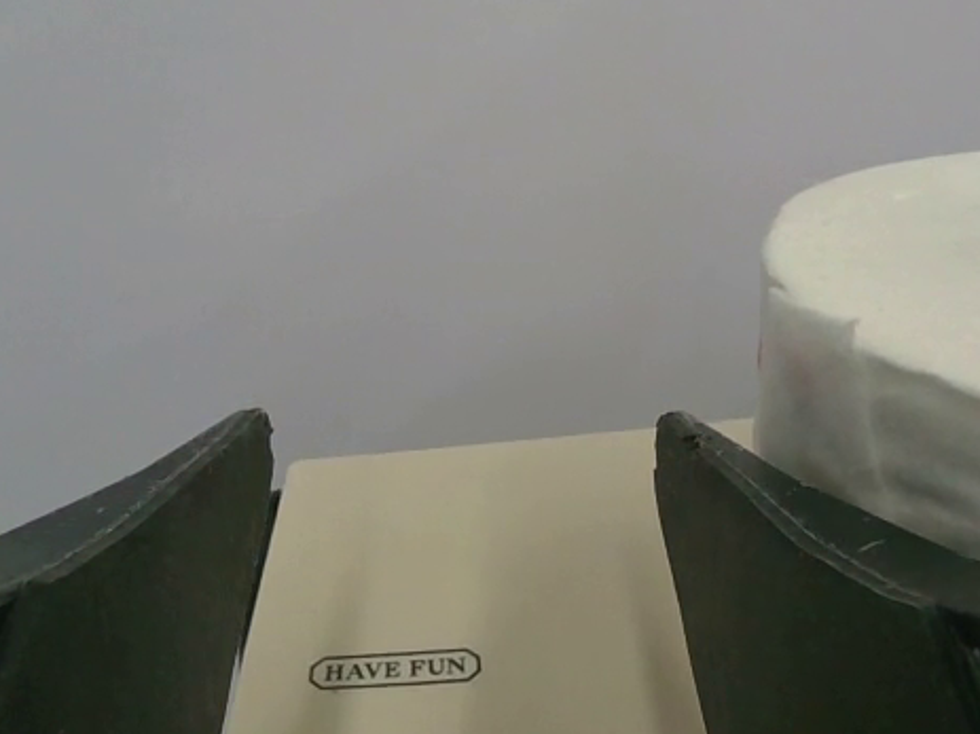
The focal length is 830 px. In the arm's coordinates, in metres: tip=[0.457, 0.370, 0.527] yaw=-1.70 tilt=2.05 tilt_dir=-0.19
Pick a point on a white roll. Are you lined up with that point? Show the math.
White roll: pixel (966, 350)
Where the gripper would land if it went straight down: (503, 724)
Offset right in the picture ≈ 0.061 m
Offset up in the picture ≈ -0.050 m, ignoring height (the point only appears above the landing spot because of the viewpoint)
Picture right, in the arm's axes = (cos(yaw), sin(yaw)) = (cos(-1.70), sin(-1.70)) = (-0.129, -0.992)
Picture up, in the arm's axes = (-sin(yaw), cos(yaw)) = (0.992, -0.129)
Move = offset right × picture right + offset up × picture up = 0.061 × (-0.129, -0.992) + (-0.050) × (0.992, -0.129) = (-0.057, -0.054) m
Goal = tip + move = (0.457, 0.370) + (-0.057, -0.054) = (0.400, 0.316) m
Length of the move = √((-0.057)² + (-0.054)²) = 0.079 m
Lined up (within 0.02 m)? 0.079 ≥ 0.02, so no
